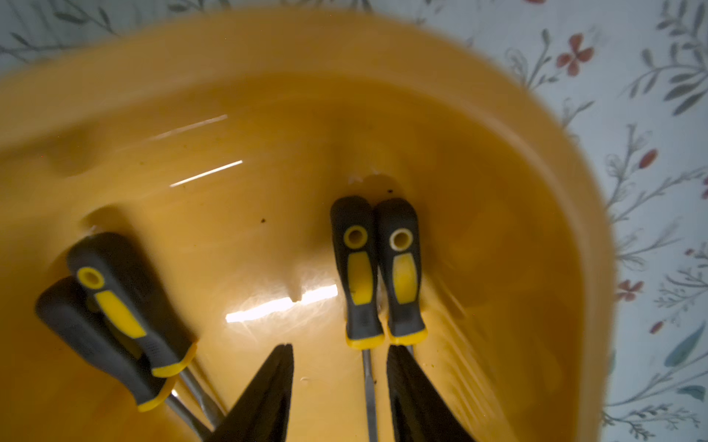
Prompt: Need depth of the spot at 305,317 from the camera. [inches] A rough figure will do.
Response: 4 in

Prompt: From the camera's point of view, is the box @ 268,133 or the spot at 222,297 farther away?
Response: the spot at 222,297

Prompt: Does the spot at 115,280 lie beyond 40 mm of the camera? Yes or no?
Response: yes

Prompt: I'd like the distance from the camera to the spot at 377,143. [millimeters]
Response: 90 mm

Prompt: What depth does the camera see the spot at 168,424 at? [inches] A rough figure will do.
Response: 5 in

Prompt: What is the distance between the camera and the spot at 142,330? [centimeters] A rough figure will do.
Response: 9 cm

